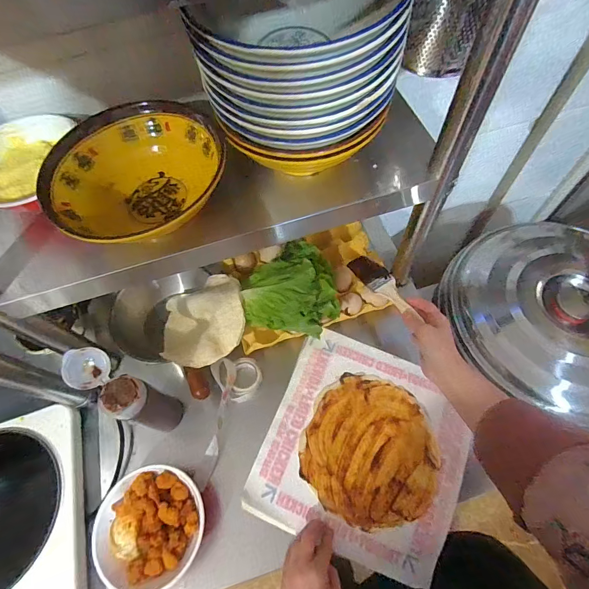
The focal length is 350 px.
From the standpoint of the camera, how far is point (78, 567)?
0.46m

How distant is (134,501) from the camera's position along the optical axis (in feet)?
1.56

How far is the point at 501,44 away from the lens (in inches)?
11.79

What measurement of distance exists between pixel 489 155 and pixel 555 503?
2.391 ft

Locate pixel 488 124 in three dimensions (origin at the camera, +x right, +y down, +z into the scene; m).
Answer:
(0.417, -0.366, 0.757)

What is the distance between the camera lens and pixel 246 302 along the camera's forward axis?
0.55m

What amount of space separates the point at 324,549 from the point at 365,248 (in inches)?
18.49

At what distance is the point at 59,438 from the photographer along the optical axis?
1.707ft

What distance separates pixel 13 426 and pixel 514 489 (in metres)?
0.67

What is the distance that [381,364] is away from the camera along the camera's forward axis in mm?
575

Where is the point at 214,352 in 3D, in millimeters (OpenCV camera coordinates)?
(-122, 89, 539)

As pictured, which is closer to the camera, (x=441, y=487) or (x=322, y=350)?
(x=441, y=487)

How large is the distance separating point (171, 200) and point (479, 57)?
342mm

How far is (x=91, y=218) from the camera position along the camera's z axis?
0.39 meters

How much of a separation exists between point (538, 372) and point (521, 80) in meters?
0.54

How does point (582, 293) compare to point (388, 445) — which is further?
point (582, 293)

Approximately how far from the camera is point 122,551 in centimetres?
45.4

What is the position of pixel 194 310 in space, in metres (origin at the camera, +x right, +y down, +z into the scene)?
(-0.167, 0.026, 0.590)

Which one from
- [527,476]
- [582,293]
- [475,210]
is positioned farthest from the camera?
[475,210]

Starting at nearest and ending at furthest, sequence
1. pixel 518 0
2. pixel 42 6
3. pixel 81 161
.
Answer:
pixel 518 0 < pixel 81 161 < pixel 42 6

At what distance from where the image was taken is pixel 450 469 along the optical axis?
0.50 m

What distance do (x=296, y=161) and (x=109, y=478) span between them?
52.3cm

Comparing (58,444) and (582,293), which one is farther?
(582,293)
